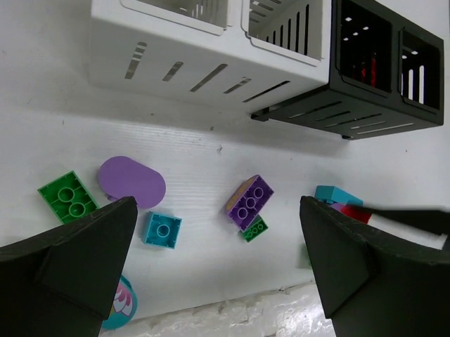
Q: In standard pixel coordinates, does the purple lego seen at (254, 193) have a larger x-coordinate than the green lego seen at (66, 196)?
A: yes
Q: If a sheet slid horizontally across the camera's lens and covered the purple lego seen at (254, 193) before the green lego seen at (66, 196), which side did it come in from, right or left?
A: right
